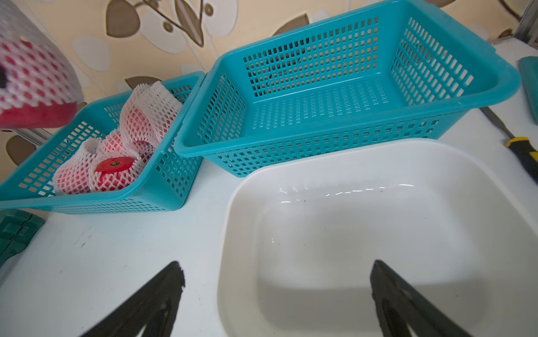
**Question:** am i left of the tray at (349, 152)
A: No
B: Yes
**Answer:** B

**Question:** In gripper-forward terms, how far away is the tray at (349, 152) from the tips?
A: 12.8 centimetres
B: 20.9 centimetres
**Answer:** A

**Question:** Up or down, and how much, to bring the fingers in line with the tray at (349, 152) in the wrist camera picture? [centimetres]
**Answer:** Up: 0.8 centimetres

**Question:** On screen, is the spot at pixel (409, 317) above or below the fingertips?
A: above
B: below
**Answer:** B

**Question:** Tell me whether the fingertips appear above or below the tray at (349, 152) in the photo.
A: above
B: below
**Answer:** B

